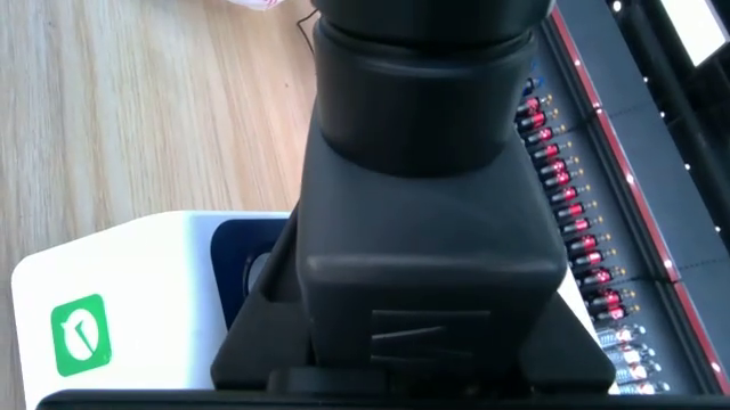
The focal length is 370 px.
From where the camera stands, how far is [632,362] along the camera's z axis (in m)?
1.552

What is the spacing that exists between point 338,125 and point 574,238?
1.898 m

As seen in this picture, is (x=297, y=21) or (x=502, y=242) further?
(x=297, y=21)

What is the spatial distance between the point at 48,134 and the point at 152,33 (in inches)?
3.84

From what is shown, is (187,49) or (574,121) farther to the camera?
(574,121)

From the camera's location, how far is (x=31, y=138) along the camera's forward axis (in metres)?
0.122

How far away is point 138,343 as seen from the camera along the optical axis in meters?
0.090

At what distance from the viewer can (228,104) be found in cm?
24.7

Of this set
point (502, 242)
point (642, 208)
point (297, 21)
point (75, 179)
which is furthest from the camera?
point (642, 208)

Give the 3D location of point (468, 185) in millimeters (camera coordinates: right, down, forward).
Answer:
(18, -3, 64)

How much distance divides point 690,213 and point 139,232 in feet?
7.489

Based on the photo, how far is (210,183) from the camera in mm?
203

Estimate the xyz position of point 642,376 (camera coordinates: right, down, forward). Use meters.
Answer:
(1.160, 0.716, 1.550)

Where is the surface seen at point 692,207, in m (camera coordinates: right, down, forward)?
(1.541, 0.011, 1.742)

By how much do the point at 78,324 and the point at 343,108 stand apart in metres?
0.087

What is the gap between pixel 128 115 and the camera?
0.164m

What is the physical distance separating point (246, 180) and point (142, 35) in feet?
0.311

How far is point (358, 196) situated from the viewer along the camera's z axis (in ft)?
0.202

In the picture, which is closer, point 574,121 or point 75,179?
point 75,179

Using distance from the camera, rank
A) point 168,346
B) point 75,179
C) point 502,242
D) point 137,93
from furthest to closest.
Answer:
point 137,93 → point 75,179 → point 168,346 → point 502,242

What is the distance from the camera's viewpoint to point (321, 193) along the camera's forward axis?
62mm

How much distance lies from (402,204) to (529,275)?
22 millimetres

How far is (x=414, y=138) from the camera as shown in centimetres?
6.0
